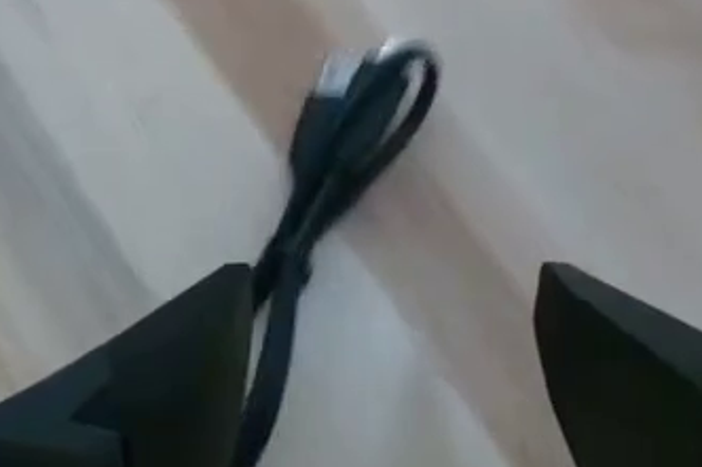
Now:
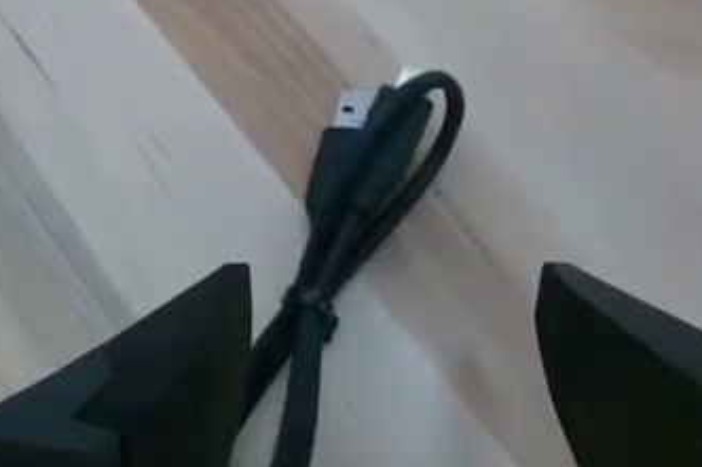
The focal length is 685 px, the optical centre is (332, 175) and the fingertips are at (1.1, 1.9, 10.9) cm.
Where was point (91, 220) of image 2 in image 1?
[84, 162]
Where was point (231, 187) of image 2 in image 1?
[218, 139]
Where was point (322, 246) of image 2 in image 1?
[304, 201]
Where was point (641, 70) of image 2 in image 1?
[605, 56]
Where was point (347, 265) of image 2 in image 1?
[326, 219]
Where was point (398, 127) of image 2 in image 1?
[380, 91]
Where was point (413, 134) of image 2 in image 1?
[391, 103]
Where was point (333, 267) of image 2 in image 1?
[312, 220]
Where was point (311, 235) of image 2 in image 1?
[294, 190]
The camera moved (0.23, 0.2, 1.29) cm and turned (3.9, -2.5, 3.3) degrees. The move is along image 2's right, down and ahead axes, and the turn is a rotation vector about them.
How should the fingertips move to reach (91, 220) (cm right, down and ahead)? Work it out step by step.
In image 1: (84, 162)
Lens distortion: small
Corrected for the turn = (84, 162) rotated by (-3.9, 2.5, -3.3) degrees = (118, 222)
Parallax in x = 118 - 91 = 27 px
Pixels from centre = 118 - 332 = -214 px
Depth = (focal length * move right - pixels from centre * move ahead) / parallax = (685 * 0.23 - (-214) * 1.29) / 27 = (157.55 - (-276.06)) / 27 = 433.61 / 27 = 16.1 cm
Right of the camera = (x - centre x) * depth / focal length = (91 - 332) * 16.1 / 685 = -5.7 cm
Down from the camera = (y - centre y) * depth / focal length = (220 - 175) * 16.1 / 685 = 1.1 cm
From the fingertips = (right, down, depth) - fingertips = (-5.7, 1.1, 16.1) - (1.1, 1.9, 10.9) = (-6.8, -0.8, 5.2) cm
Between the fingers? no
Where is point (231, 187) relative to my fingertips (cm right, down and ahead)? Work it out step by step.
In image 1: (218, 139)
Lens distortion: small
Corrected for the turn = (218, 139) rotated by (-3.9, 2.5, -3.3) degrees = (248, 191)
Parallax in x = 248 - 231 = 17 px
Pixels from centre = 248 - 332 = -84 px
Depth = (focal length * move right - pixels from centre * move ahead) / parallax = (685 * 0.23 - (-84) * 1.29) / 17 = (157.55 - (-108.36)) / 17 = 265.91 / 17 = 15.6 cm
Right of the camera = (x - centre x) * depth / focal length = (231 - 332) * 15.6 / 685 = -2.3 cm
Down from the camera = (y - centre y) * depth / focal length = (187 - 175) * 15.6 / 685 = 0.3 cm
From the fingertips = (right, down, depth) - fingertips = (-2.3, 0.3, 15.6) - (1.1, 1.9, 10.9) = (-3.4, -1.6, 4.7) cm
Between the fingers? no
